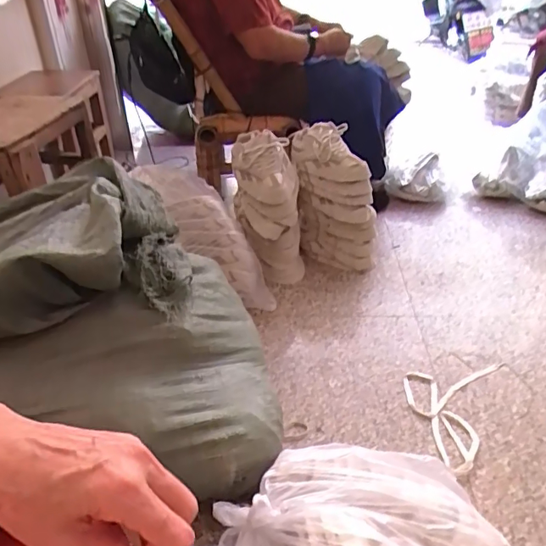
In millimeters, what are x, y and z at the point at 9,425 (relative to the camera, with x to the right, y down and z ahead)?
(-159, 92, 301)

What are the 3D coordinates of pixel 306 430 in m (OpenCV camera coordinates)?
(0.066, 0.309, 0.981)

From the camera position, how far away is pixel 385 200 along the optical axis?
183.8 centimetres

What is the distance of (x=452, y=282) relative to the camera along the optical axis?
1.378 meters

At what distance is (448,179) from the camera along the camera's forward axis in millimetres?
1842

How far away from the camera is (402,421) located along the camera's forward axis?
99.5 cm

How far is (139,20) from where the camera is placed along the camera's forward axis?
1275mm

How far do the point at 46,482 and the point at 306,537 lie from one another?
0.432 metres

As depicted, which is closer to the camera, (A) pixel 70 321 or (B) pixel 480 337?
(A) pixel 70 321

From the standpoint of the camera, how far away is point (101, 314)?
74.4 centimetres

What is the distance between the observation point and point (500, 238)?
1595 millimetres

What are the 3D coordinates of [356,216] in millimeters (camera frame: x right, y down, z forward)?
(225, -152, 1348)

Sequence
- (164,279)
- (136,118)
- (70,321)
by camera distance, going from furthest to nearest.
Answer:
(136,118), (164,279), (70,321)

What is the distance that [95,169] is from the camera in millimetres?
876

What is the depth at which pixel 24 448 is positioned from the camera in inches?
11.38

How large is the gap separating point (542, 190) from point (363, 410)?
1.103 m

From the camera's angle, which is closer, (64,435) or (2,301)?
(64,435)

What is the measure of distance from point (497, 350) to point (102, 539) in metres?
1.067

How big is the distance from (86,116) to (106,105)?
373mm

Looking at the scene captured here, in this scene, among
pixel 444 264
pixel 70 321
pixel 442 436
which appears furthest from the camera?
pixel 444 264

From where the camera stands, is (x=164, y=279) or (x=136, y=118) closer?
(x=164, y=279)

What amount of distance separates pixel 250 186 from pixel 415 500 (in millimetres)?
824

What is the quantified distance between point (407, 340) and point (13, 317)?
0.849 m
